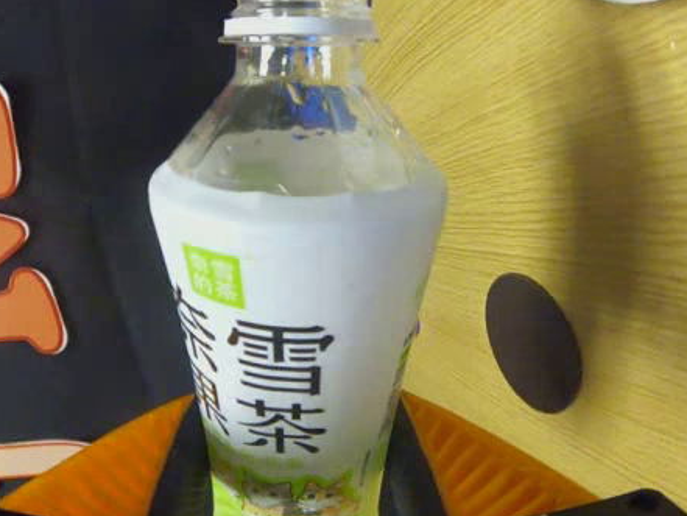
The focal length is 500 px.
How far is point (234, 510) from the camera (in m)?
0.114
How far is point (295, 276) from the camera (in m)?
0.079
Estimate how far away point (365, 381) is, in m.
0.093
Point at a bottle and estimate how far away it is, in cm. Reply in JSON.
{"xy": [295, 194], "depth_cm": 7.8}
